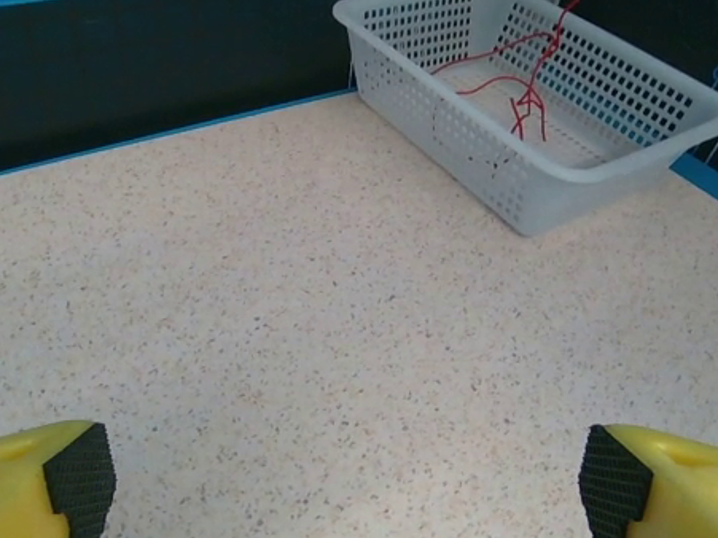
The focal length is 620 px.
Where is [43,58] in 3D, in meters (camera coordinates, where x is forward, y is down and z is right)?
(0.517, -0.184, -0.275)

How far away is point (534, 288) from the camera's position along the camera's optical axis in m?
0.527

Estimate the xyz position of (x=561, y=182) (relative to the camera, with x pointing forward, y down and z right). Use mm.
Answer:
(471, -66, 153)

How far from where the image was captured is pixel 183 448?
387mm

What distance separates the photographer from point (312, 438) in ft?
1.323

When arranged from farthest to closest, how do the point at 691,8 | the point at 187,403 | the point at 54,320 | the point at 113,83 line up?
1. the point at 691,8
2. the point at 113,83
3. the point at 54,320
4. the point at 187,403

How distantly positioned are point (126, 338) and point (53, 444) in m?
0.378

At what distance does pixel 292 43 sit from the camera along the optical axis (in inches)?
25.88

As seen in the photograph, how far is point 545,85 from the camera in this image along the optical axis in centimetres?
72.7

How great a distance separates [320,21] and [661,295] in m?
0.436

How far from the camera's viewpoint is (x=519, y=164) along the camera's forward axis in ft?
1.655

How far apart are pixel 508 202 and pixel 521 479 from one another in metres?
0.246

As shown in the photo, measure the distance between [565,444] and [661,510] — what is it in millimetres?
375

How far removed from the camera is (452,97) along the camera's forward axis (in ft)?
1.725

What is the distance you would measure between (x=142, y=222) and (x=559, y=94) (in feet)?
1.603

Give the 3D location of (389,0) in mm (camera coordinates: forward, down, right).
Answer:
(671, -298, 34)

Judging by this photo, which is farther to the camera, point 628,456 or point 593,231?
point 593,231

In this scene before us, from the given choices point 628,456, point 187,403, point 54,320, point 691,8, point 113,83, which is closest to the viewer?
point 628,456

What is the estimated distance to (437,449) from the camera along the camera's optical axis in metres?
0.410

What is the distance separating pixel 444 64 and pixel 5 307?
56.0cm

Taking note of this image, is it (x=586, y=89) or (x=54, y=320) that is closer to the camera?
(x=54, y=320)

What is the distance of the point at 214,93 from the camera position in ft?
2.104

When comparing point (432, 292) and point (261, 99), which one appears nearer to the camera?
point (432, 292)
